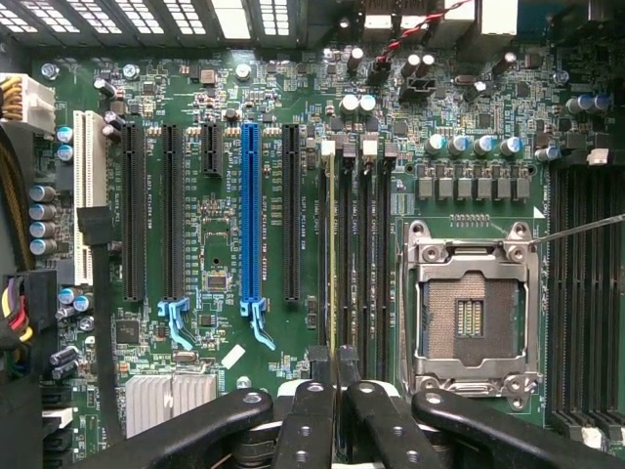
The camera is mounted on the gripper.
Prompt: For this image, determine the depth of pixel (176, 246). (Unit: centimeters)
Response: 19.8

Prompt: Give a pixel on the motherboard, and its distance along the optical axis in centimeters.
Response: (220, 194), 20.2 cm

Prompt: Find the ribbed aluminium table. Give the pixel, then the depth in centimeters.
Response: no ribbed aluminium table in view

Prompt: Find the silver CPU socket. Give the pixel, then the depth in centimeters.
Response: (473, 313), 20.5 cm

Prompt: Report the point-to-point distance between pixel (52, 397) and pixel (586, 254). (Unit: centimeters)
Response: 29.4

